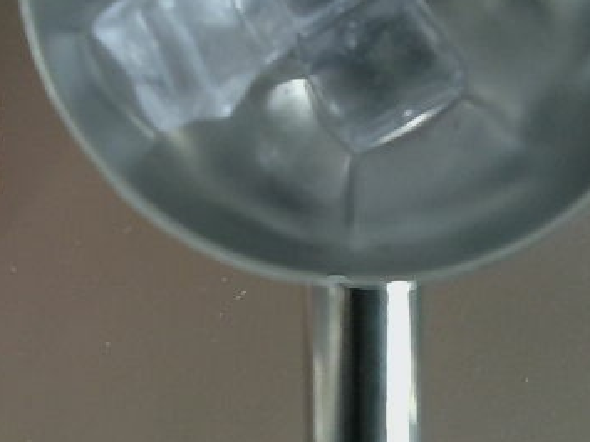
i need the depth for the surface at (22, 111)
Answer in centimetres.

32.7 cm from the camera.

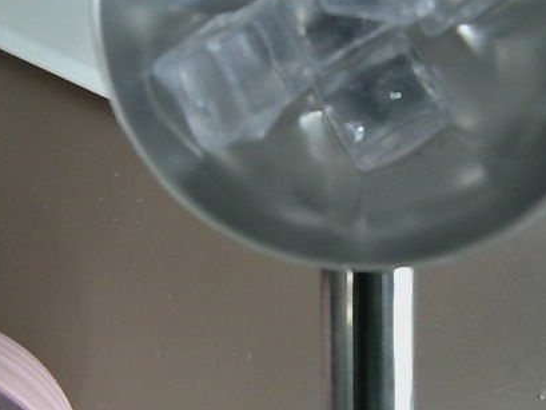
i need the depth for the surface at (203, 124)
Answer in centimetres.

12.7 cm from the camera.

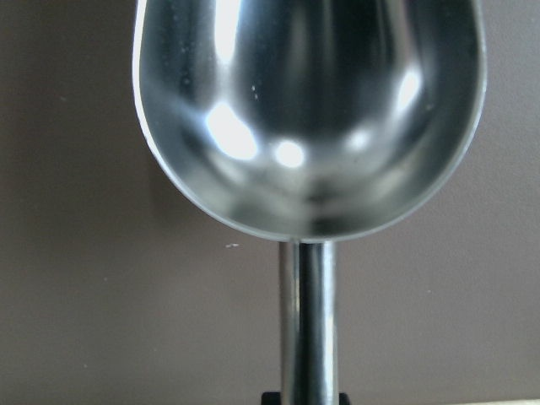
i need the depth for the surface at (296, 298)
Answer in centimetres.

10.5 cm from the camera.

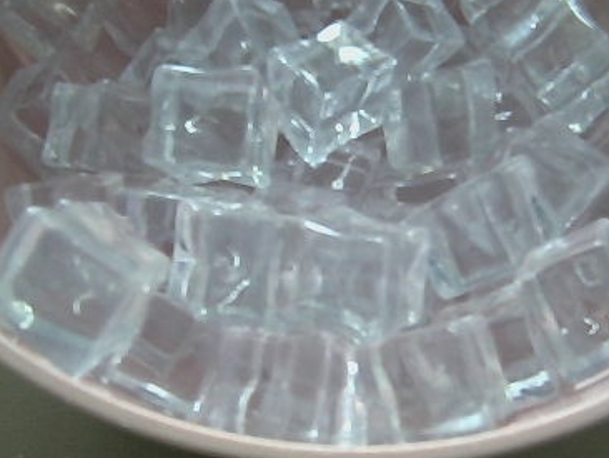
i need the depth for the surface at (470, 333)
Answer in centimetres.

14.7 cm from the camera.

